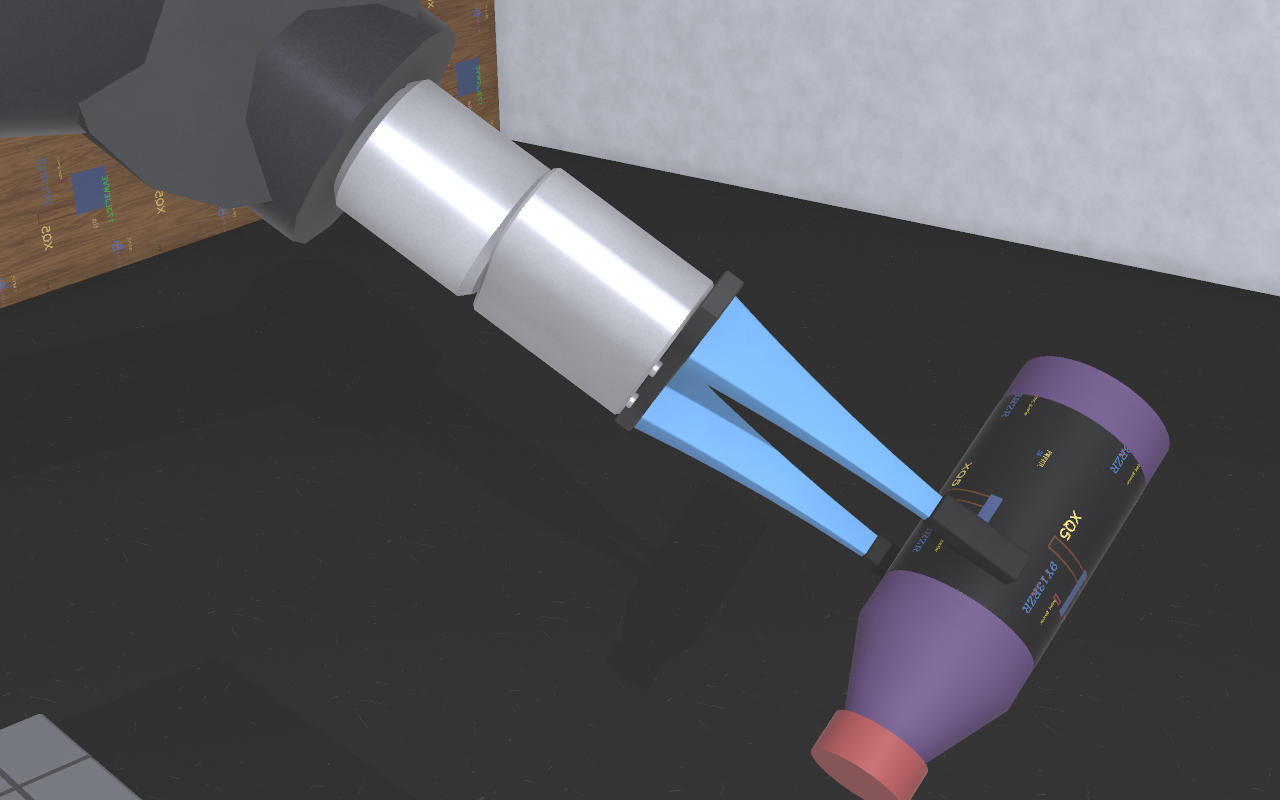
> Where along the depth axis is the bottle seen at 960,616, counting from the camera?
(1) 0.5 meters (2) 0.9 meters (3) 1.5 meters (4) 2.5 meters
1
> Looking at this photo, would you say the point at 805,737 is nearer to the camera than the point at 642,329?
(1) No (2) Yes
1
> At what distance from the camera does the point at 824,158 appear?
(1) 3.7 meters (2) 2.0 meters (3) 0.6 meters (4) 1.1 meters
1
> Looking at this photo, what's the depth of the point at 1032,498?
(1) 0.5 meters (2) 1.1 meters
1
